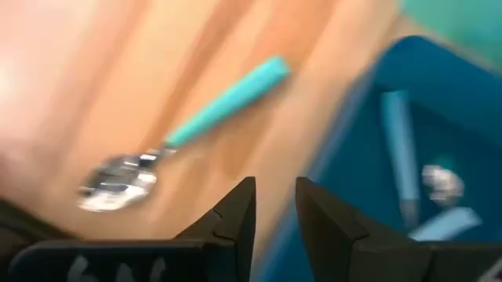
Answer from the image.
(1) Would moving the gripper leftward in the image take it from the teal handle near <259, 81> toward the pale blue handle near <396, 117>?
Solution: no
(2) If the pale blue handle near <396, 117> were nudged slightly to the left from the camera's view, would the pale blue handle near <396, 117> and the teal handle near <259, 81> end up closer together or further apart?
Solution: closer together
